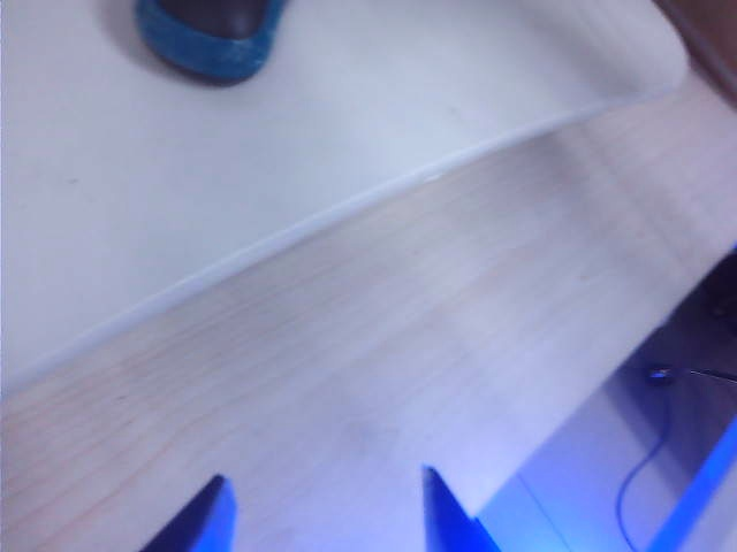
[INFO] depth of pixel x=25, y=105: 0.194 metres
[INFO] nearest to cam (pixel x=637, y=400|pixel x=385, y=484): Pixel x=385, y=484
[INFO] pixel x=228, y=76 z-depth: 0.219 metres
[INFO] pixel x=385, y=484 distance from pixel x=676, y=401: 1.396 metres
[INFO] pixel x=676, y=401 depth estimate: 1.383 metres
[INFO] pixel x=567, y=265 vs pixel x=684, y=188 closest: Pixel x=567, y=265
